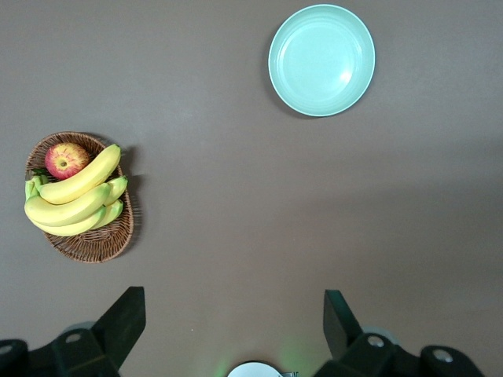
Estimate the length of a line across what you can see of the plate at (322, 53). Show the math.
Real size ≈ 19.8 cm
Opposite edges: (268, 60), (374, 60)
Size in pixels = 374 - 268 = 106 px
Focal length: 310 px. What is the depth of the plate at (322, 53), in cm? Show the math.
Distance from the camera = focal length · real size / size in pixels = 310 · 19.8 / 106 = 57.9 cm
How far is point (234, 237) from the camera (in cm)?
66.3
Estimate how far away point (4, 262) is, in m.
0.690
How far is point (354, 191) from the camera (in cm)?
63.6
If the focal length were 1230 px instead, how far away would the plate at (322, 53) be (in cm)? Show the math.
Distance from the camera = focal length · real size / size in pixels = 1230 · 19.8 / 106 = 229.8 cm
